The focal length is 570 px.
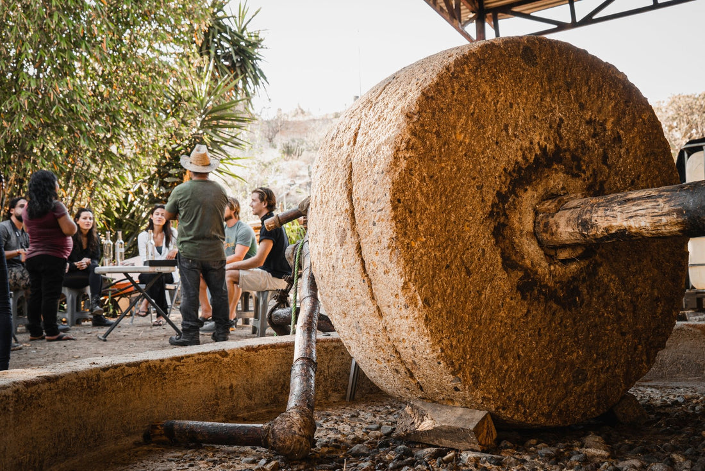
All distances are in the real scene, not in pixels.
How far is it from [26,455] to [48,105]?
21.9ft

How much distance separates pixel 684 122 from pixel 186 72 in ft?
46.1

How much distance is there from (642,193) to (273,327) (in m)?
1.96

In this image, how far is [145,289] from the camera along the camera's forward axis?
5.45 meters

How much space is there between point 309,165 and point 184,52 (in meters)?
18.1

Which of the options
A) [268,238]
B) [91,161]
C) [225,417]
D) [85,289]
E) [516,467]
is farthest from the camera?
[91,161]

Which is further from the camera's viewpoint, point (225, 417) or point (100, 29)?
point (100, 29)

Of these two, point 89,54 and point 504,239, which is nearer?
point 504,239

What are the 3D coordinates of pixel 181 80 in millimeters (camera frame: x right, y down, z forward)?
(-2828, -2558, 9375)

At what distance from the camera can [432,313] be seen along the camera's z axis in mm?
1562

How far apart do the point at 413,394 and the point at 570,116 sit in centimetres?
107

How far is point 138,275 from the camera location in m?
8.13

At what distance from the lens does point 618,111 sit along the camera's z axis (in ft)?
6.81

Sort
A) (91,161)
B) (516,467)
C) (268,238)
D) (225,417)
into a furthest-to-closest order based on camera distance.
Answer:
(91,161)
(268,238)
(225,417)
(516,467)

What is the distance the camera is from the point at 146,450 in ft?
6.07

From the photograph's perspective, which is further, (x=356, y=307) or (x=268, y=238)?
(x=268, y=238)

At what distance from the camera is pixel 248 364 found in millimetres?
2309

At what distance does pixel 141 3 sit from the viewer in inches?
318

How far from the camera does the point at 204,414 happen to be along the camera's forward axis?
2.15 metres

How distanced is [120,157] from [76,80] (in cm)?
158

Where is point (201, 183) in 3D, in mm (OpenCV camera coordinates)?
(-1257, -432, 4734)

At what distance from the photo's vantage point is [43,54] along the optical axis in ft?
22.4

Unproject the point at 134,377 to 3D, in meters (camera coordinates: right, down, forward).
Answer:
(-0.75, 0.49, 1.95)
